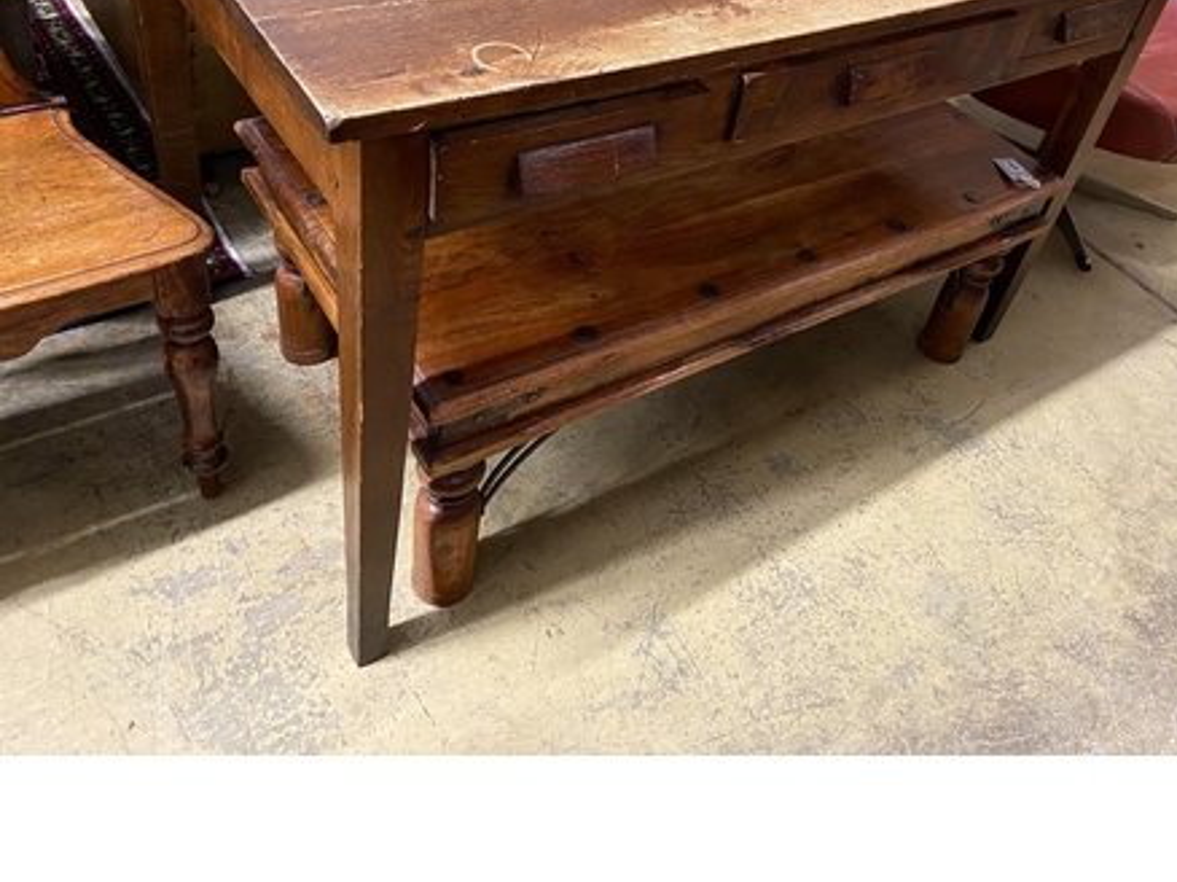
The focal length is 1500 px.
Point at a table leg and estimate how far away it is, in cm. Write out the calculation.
Pixel: (374, 361)
Opposite edges: (364, 662), (385, 141)
Size in the image = sqrt((385 - 364)^2 + (662 - 141)^2) = 521 px
Physical size: about 65.7 cm
Distance from the camera = focal length * physical size / size in the image = 1500 * 65.7 / 521 = 189.2 cm
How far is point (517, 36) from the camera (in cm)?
181.8
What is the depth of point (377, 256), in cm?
180.3
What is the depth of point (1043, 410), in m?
3.005
